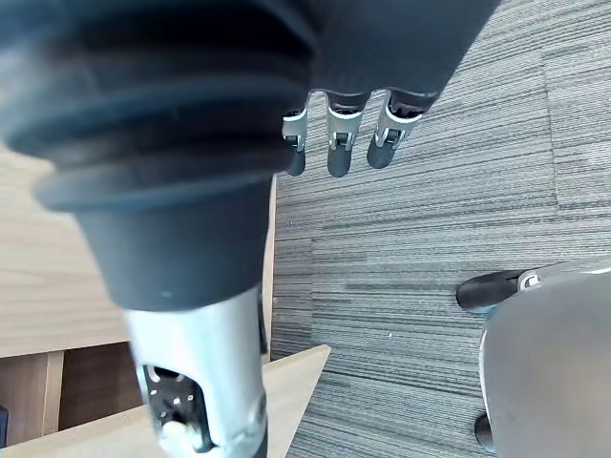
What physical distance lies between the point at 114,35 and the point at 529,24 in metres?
0.78

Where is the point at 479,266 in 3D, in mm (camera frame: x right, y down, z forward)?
(339, 47, 529)

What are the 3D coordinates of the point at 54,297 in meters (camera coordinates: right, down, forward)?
(-0.290, 0.068, 0.345)

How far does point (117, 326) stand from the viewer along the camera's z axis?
40.6cm

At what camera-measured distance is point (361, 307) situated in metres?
0.64

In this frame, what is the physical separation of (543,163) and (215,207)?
64.3 cm

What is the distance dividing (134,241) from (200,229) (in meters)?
0.01

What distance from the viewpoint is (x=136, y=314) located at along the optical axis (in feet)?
0.19

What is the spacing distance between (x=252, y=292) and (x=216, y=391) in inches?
0.90

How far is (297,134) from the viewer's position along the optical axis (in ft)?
0.47

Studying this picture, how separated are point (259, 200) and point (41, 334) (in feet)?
1.35

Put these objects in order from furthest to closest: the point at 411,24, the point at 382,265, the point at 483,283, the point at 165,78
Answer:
the point at 382,265 > the point at 483,283 > the point at 411,24 > the point at 165,78

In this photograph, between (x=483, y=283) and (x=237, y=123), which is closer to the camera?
(x=237, y=123)

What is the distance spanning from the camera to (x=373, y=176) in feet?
2.16

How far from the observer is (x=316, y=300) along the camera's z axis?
2.281 ft

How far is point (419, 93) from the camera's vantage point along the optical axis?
0.333 feet

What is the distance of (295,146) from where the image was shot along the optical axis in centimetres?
15.1

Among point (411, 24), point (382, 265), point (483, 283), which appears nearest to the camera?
point (411, 24)

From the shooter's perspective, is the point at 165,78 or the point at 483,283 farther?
the point at 483,283

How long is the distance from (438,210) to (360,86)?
1.830 feet

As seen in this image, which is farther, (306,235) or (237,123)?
(306,235)

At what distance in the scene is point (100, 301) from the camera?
390 mm

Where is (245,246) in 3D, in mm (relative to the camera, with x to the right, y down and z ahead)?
(-11, 1, 60)
